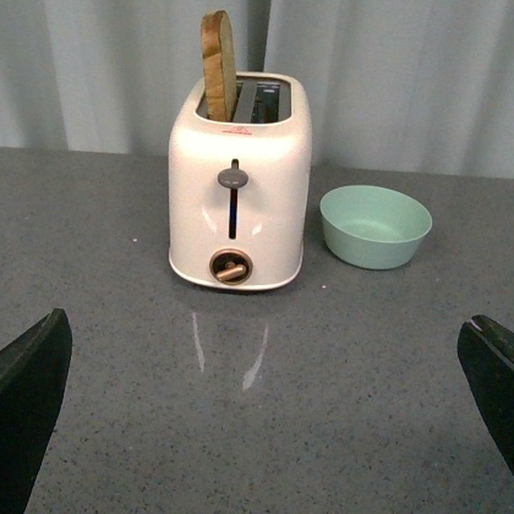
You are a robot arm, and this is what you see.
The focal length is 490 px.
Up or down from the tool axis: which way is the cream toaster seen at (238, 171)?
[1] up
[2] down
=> [2]
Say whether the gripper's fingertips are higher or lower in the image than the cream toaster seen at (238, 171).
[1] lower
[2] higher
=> [1]
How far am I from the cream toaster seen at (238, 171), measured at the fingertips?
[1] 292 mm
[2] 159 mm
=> [1]
